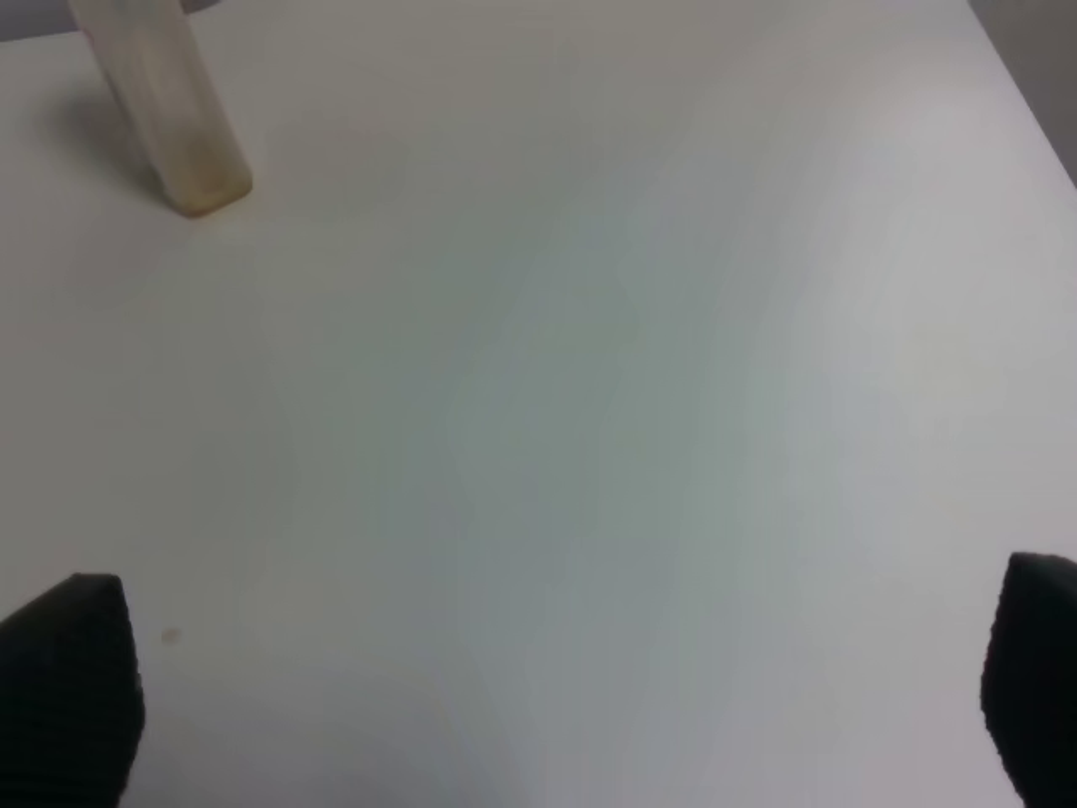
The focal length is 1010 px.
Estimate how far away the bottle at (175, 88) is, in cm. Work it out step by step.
Real size ≈ 4.1 cm
Edge pixels: (125, 114), (207, 72)
Size in the image = √((207 - 125)² + (114 - 72)²) = 92 px
Distance from the camera = focal length × real size / size in the image = 1010 × 4.1 / 92 = 45.0 cm
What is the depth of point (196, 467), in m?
0.41
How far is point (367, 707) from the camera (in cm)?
34.6
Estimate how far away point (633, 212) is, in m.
0.49
